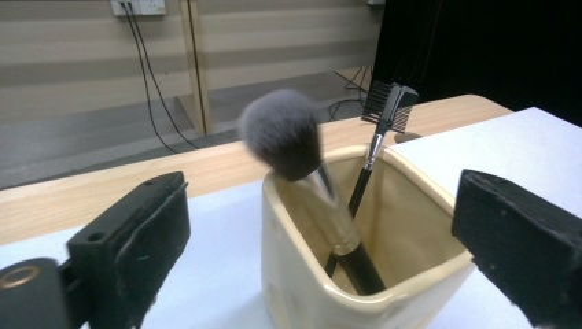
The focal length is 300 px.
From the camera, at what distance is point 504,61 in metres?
1.00

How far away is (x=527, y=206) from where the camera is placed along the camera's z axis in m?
0.07

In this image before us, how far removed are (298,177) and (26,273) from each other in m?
0.10

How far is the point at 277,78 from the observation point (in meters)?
1.54

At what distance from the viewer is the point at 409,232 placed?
167mm

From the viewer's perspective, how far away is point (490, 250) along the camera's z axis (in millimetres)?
78

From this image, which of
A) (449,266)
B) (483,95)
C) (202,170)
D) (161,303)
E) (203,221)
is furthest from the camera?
(483,95)

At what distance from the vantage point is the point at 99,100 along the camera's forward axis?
115.7cm

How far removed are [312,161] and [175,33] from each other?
1.25m

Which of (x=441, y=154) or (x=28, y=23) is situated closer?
(x=441, y=154)

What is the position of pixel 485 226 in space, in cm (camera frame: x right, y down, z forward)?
(5.2, 1.7, 7.9)

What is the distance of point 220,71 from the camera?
4.489 ft

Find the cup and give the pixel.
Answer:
[343, 273]

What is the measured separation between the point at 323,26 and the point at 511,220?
1591mm

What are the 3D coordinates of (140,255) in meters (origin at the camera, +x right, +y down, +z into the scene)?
(-0.033, 0.020, 0.064)

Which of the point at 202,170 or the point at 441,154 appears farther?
the point at 441,154

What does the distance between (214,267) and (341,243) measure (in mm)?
114

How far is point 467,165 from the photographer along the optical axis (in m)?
0.35
